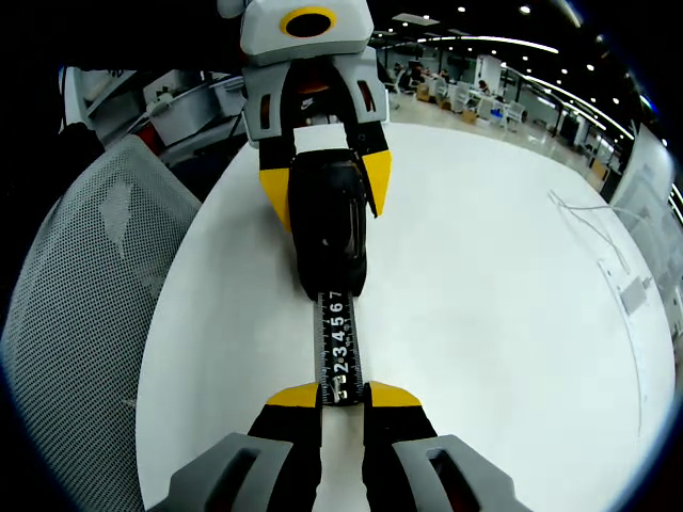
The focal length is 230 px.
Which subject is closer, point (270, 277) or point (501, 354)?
point (501, 354)

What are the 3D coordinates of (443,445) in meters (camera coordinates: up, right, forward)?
(-0.053, 0.030, 0.049)

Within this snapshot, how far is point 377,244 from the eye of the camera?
0.193m

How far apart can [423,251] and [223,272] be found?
17.8cm

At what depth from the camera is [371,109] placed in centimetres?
12.6

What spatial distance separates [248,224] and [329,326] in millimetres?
152

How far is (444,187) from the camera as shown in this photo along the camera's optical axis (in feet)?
0.835

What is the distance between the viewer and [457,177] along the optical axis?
273mm

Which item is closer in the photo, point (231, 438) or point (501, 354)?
point (231, 438)

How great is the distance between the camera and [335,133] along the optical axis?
39.6cm

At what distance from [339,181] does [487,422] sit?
179mm

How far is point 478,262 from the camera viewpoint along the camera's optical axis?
0.592 feet

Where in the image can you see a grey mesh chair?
(80, 289)

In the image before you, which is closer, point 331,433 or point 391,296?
point 331,433

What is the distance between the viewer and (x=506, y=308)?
15.2cm

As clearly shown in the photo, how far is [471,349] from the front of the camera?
135mm

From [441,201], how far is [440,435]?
0.756 ft

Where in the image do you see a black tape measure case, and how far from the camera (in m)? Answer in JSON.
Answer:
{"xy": [329, 228], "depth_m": 0.128}

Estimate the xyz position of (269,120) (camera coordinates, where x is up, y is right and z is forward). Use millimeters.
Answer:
(106, -52, 126)
